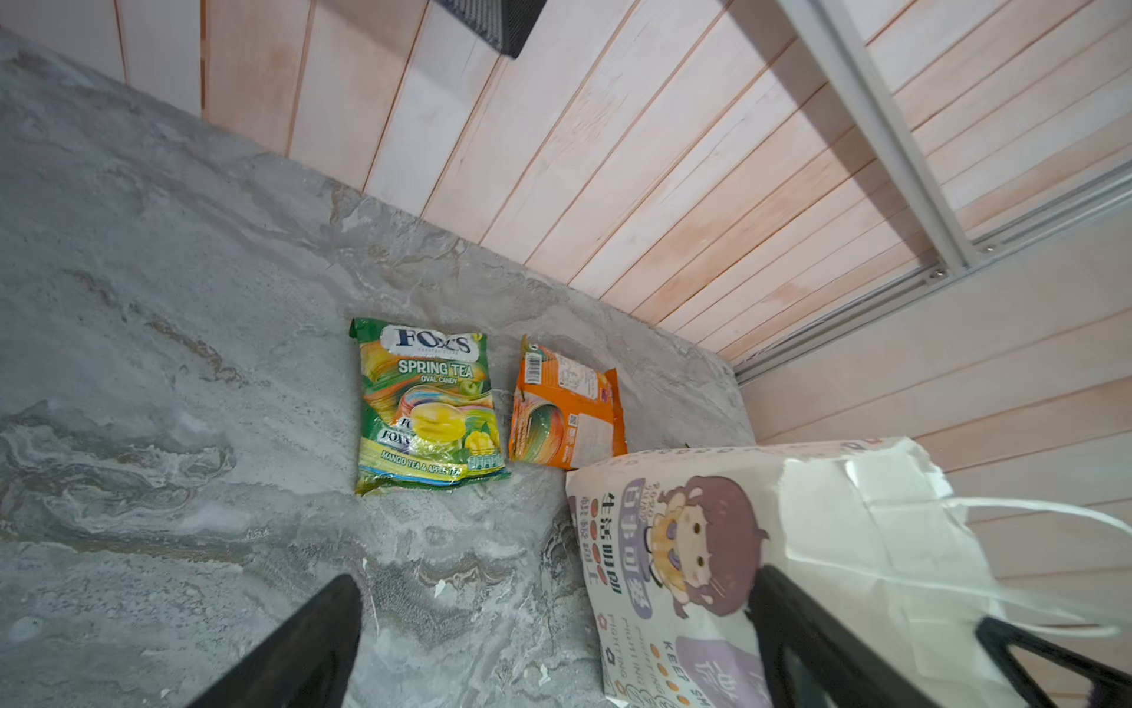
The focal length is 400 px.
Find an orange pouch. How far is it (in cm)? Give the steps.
Position in the image: (567, 411)
Edge pixels: (563, 470), (580, 362)
Size in the image = √((580 - 563)² + (470 - 362)²) = 109 px
Real size ≈ 11.6 cm
Depth = focal length × real size / size in the image = 400 × 11.6 / 109 = 42.6 cm
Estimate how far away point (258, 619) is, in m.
0.248
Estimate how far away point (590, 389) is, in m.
0.464
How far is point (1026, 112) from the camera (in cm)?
43.3
